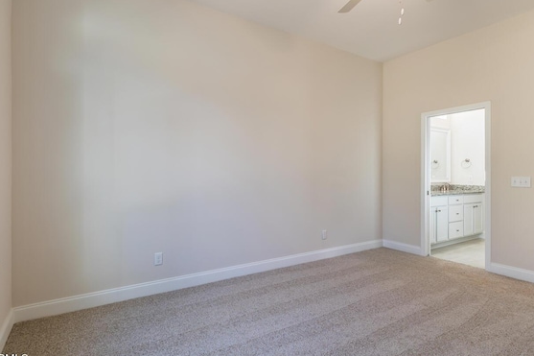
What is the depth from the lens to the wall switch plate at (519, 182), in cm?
324.0
